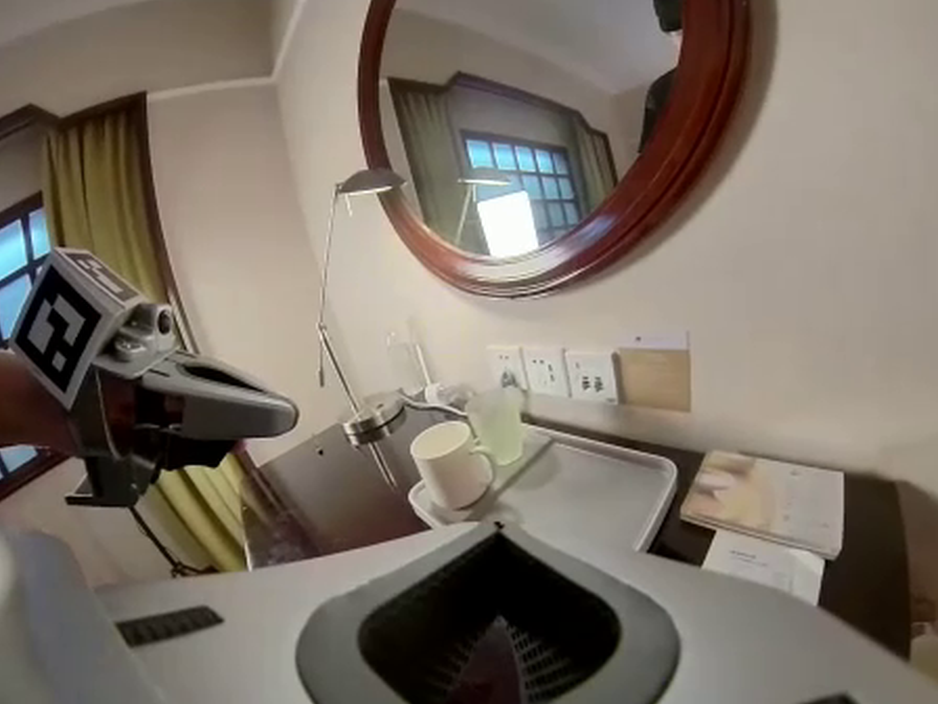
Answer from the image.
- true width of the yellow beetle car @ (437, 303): Not in view
